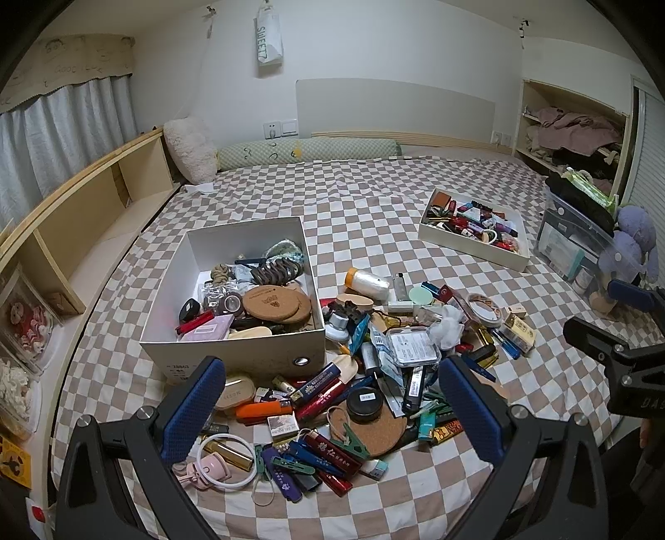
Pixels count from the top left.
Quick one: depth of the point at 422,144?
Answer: 1.213 metres
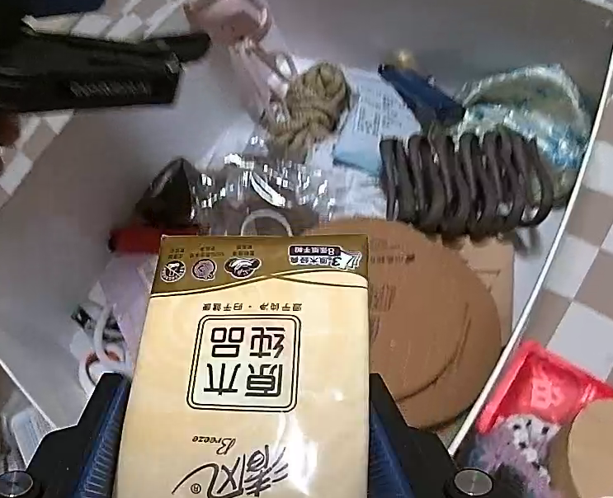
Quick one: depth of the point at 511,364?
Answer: 0.248 metres
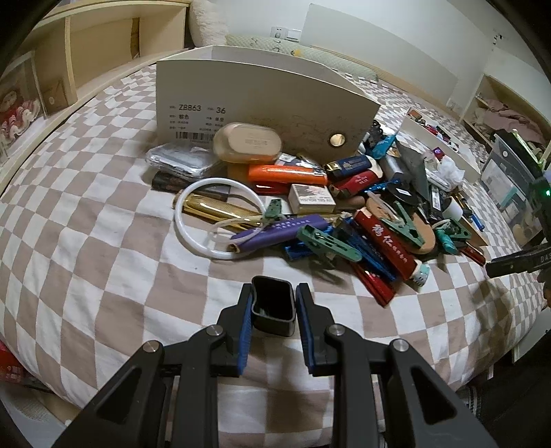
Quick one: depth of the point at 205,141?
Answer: 0.231 metres
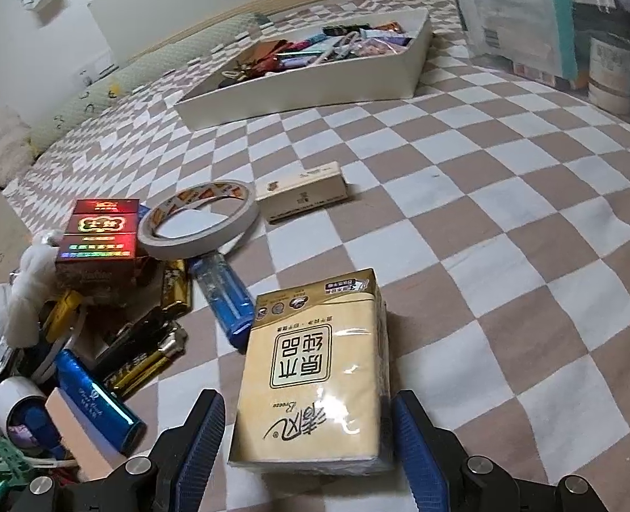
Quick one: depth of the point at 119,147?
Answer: 0.534 metres
